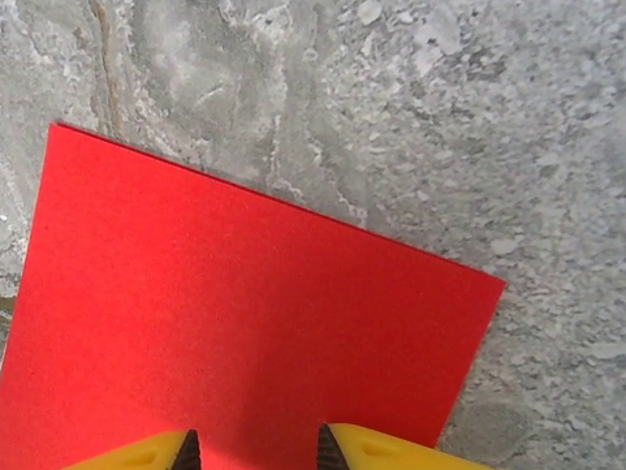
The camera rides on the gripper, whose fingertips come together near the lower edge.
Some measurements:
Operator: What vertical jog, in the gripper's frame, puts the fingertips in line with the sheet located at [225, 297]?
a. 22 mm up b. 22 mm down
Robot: a. 22 mm up
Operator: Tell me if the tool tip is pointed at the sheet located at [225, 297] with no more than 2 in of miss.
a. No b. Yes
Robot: b. Yes
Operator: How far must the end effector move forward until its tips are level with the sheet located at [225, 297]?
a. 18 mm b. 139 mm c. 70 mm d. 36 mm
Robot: a. 18 mm
